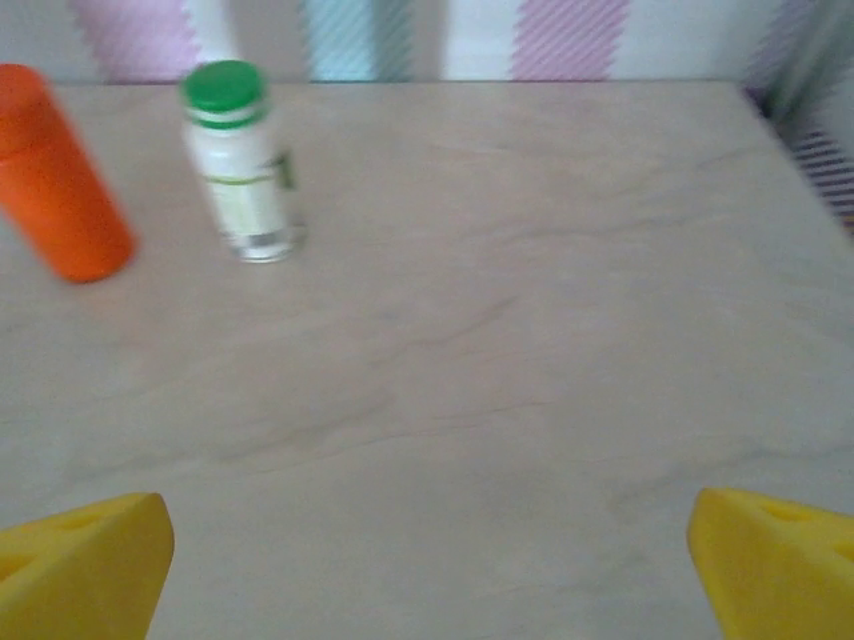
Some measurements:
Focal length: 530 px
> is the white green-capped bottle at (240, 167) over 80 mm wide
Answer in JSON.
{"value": false}
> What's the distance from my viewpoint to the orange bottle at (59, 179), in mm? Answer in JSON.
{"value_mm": 264}
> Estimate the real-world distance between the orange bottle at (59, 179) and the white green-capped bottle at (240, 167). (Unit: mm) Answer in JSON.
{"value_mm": 91}
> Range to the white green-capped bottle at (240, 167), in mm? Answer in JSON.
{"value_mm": 269}
